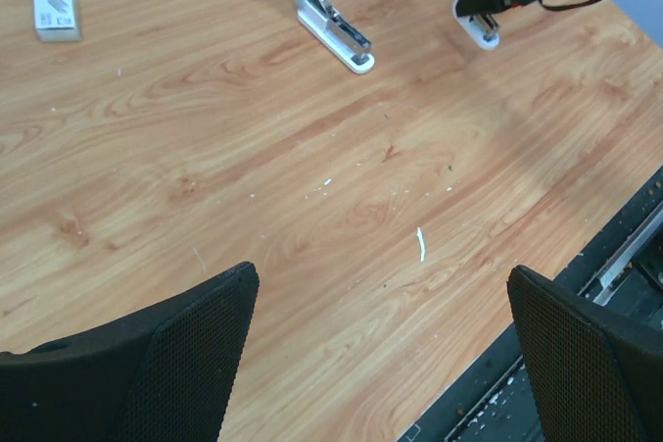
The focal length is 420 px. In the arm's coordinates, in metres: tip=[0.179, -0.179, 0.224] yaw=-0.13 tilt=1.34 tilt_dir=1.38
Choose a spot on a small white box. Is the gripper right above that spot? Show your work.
Small white box: pixel (51, 33)
Going straight down, the gripper lands at: (315, 355)
Offset right in the picture: about -0.266 m
Offset up in the picture: about 0.261 m
Picture right, in the arm's axes = (cos(yaw), sin(yaw)) = (cos(-0.13), sin(-0.13)) = (0.992, -0.130)
Picture up, in the arm's axes = (-sin(yaw), cos(yaw)) = (0.130, 0.992)
Move = offset right * picture right + offset up * picture up = -0.266 * (0.992, -0.130) + 0.261 * (0.130, 0.992) = (-0.230, 0.293) m
New position = tip + move = (0.179, -0.179) + (-0.230, 0.293) = (-0.051, 0.114) m
Distance to move = sqrt((-0.230)^2 + 0.293^2) = 0.372 m
Lined up (within 0.02 m)? 0.372 >= 0.02, so no
